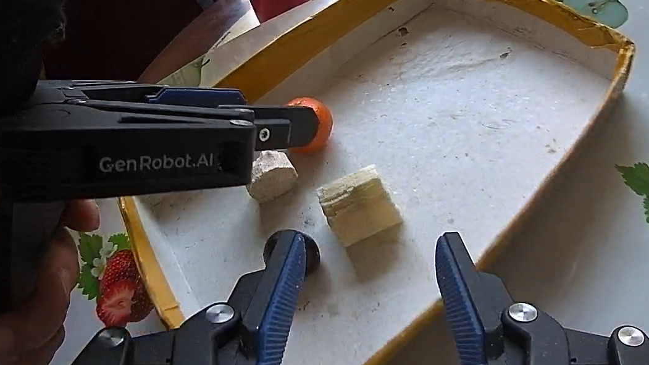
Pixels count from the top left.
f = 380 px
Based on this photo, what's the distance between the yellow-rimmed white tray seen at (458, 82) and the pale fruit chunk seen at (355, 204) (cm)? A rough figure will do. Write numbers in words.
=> Thirteen centimetres
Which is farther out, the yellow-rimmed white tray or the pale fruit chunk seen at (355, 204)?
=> The yellow-rimmed white tray
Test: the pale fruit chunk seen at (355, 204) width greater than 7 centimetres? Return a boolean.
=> False
